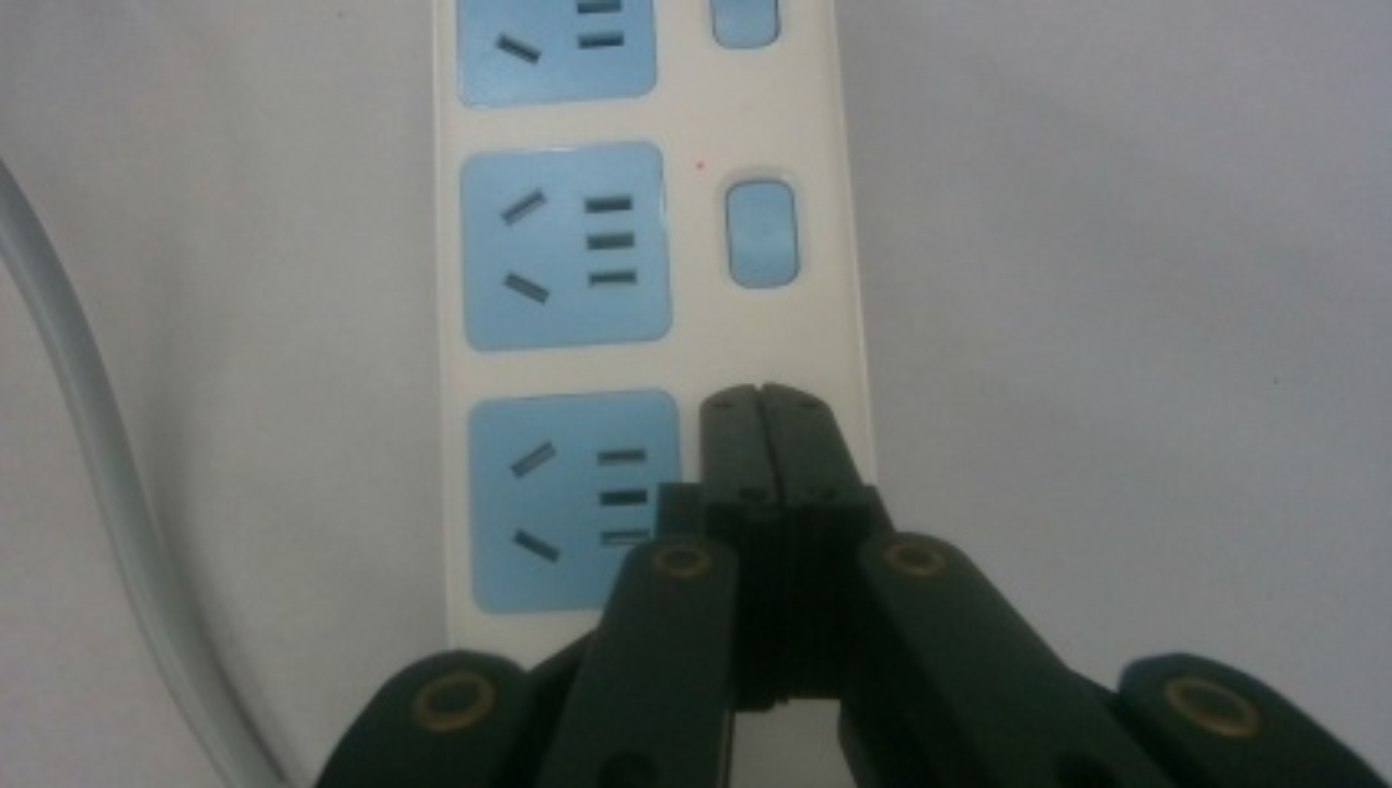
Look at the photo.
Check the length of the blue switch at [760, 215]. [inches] 0.7in
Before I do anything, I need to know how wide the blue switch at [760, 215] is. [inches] 0.4in
